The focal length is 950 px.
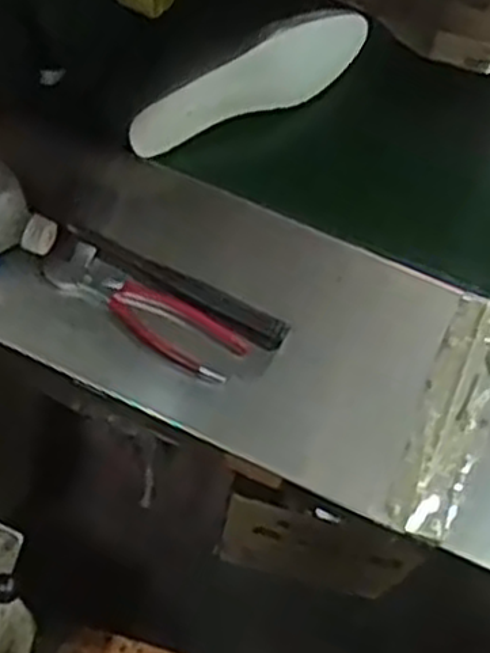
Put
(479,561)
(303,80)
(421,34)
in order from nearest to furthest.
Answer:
(421,34) < (479,561) < (303,80)

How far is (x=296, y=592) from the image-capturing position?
1.527 m

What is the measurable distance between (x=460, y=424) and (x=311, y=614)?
2.766 ft

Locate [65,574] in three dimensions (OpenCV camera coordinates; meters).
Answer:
(-0.283, 0.391, 1.507)

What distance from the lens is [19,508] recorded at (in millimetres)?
1480

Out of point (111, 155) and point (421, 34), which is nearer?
point (421, 34)

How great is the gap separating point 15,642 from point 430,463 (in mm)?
672

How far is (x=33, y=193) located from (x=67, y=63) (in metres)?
0.153

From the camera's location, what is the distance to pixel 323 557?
4.437 feet

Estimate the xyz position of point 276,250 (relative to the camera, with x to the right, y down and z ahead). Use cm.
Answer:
(2.7, -6.8, 84.7)

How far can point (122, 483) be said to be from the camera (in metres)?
1.496

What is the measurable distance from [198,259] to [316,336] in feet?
0.402

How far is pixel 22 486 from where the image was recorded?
1.468m

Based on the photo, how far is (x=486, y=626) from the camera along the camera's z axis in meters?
1.489

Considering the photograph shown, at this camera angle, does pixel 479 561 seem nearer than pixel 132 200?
Yes

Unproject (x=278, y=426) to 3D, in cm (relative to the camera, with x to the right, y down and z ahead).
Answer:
(2.7, 8.1, 78.2)

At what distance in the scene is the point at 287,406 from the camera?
31.11 inches

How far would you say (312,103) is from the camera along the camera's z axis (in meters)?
0.973

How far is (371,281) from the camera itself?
0.848 meters

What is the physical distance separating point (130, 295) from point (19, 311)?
0.096m

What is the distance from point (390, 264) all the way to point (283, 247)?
0.097m

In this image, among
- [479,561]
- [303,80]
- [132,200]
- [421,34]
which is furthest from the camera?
[303,80]
